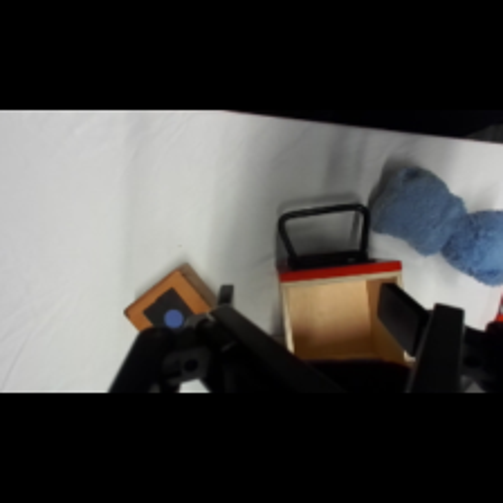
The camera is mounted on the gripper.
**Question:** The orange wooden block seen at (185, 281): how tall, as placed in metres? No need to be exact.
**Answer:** 0.04

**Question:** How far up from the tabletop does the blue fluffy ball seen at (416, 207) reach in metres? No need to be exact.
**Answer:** 0.06

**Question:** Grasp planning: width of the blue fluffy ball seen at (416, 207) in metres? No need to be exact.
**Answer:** 0.09

